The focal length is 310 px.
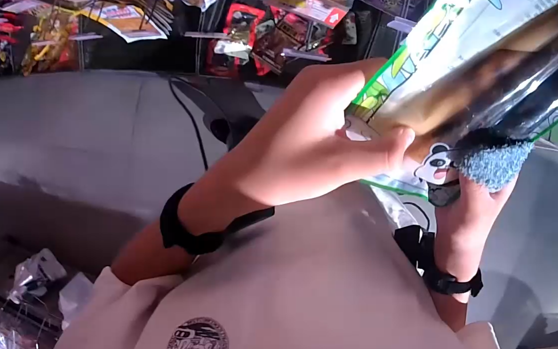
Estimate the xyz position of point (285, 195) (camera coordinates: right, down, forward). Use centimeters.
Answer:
(0.4, 1.3, 19.0)

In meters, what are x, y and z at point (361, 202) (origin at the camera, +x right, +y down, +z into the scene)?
(0.089, 0.030, 0.326)

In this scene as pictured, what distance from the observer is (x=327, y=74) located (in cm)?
16.1

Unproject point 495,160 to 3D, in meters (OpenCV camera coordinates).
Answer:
(0.137, -0.014, 0.163)

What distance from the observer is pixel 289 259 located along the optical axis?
26.1 centimetres

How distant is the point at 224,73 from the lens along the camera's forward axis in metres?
1.195

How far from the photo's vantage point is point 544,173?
3.965ft

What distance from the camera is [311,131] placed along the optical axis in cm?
17.2

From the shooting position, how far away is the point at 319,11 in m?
0.348

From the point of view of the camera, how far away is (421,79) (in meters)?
0.156

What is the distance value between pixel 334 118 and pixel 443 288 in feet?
0.792

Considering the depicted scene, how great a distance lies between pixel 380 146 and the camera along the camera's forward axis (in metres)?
0.167

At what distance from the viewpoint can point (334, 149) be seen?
6.77 inches
